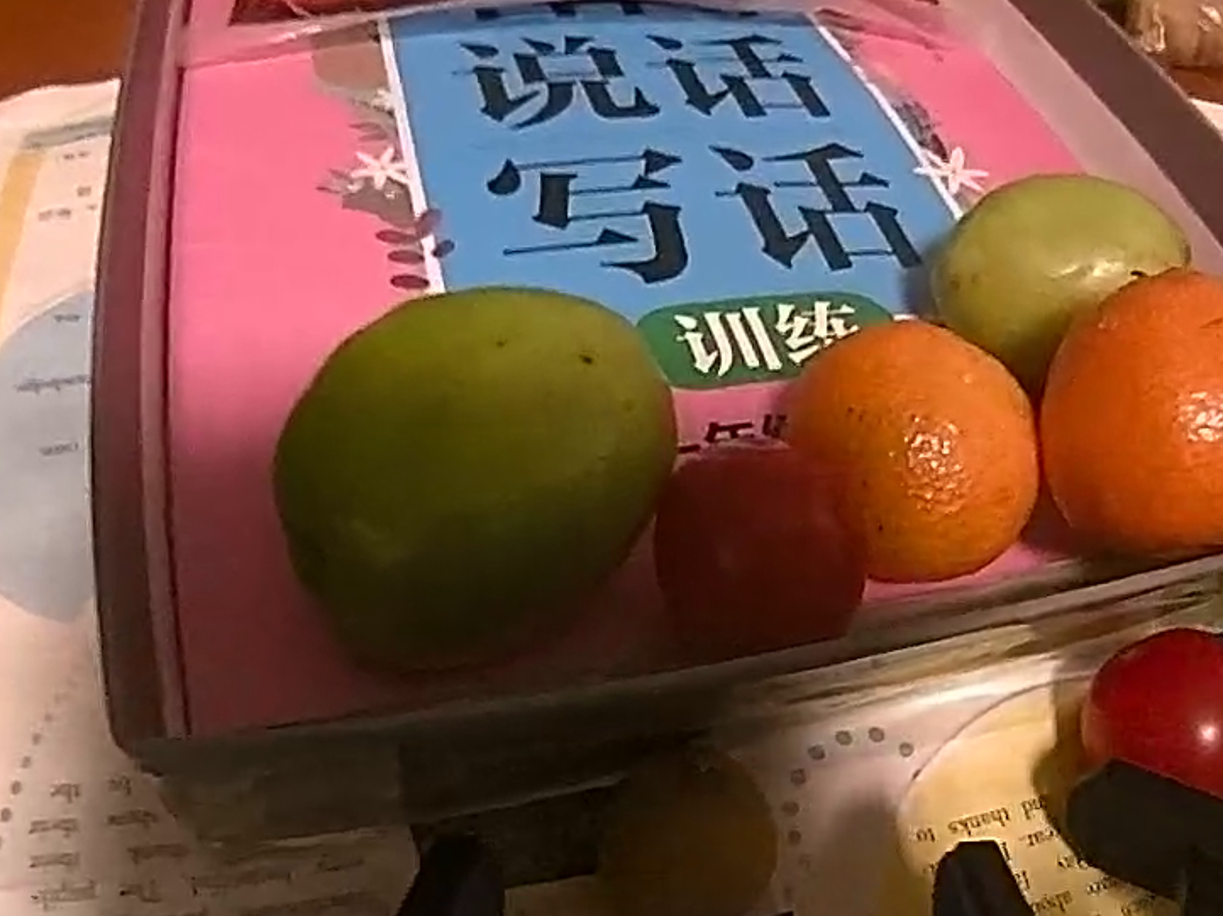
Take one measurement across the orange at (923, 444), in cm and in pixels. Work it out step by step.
Real size ≈ 3.8 cm
Edges: (856, 333), (993, 559)
Size in pixels = sqrt((993 - 856)^2 + (559 - 333)^2) = 264 px
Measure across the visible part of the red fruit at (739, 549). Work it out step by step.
Real size ≈ 2.6 cm
Edges: (654, 564), (854, 531)
Size in pixels = sqrt((854 - 654)^2 + (564 - 531)^2) = 203 px
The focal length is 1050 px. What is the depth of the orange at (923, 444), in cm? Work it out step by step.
Distance from the camera = focal length * real size / size in pixels = 1050 * 3.8 / 264 = 15.1 cm
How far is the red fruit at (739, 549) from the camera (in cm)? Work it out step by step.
Distance from the camera = focal length * real size / size in pixels = 1050 * 2.6 / 203 = 13.4 cm
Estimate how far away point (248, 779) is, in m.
0.103
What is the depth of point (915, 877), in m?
0.147
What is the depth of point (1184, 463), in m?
0.127
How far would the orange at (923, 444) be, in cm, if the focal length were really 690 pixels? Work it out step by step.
Distance from the camera = focal length * real size / size in pixels = 690 * 3.8 / 264 = 9.9 cm
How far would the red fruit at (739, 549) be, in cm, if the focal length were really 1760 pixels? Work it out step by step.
Distance from the camera = focal length * real size / size in pixels = 1760 * 2.6 / 203 = 22.5 cm
